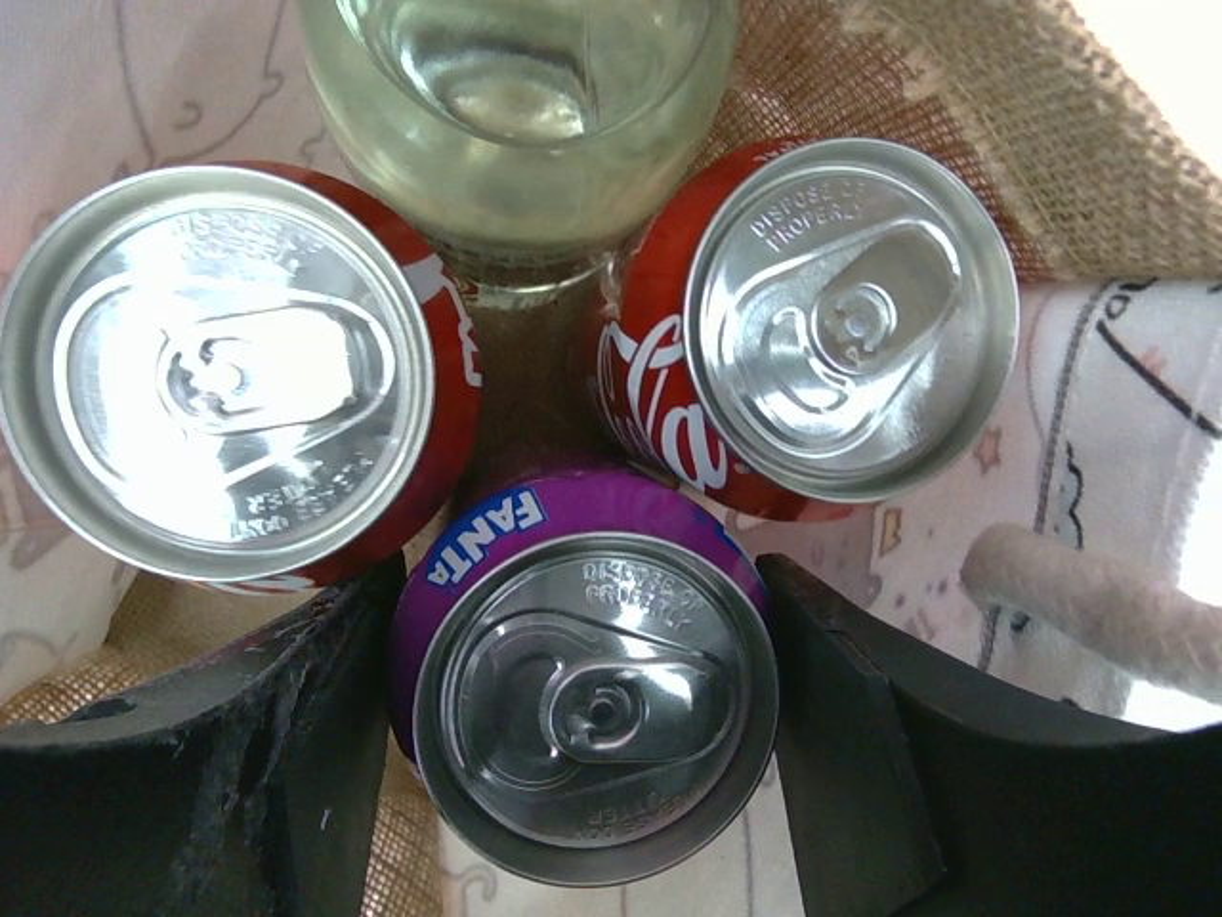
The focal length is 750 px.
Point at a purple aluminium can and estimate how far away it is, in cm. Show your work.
Position in the image: (583, 669)
Edge pixels: (392, 678), (776, 678)
Size in the image = 776 - 392 = 384 px
Actual size ~ 5.6 cm
Distance = focal length * actual size / size in the image = 750 * 5.6 / 384 = 10.9 cm
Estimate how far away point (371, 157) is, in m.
0.105
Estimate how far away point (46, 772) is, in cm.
4.8
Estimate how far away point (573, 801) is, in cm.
10.7
